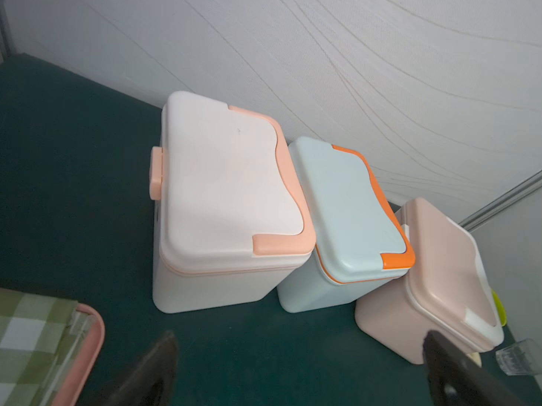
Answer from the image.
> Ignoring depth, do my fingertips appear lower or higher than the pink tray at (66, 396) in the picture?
The fingertips are higher in the picture.
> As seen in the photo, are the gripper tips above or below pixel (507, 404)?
In the photo, the gripper tips are above pixel (507, 404).
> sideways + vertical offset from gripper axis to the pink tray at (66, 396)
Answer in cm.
Move 20.8 cm left and 15.3 cm down.
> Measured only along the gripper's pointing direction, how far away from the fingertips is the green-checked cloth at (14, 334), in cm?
The green-checked cloth at (14, 334) is 8.8 cm ahead.
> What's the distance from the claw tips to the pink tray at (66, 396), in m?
About 0.266 m straight-line.
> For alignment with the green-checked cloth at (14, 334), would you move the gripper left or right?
Left, that's it.
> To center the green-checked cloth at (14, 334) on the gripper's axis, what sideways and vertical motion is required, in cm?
Move 25.3 cm left and 10.6 cm down.
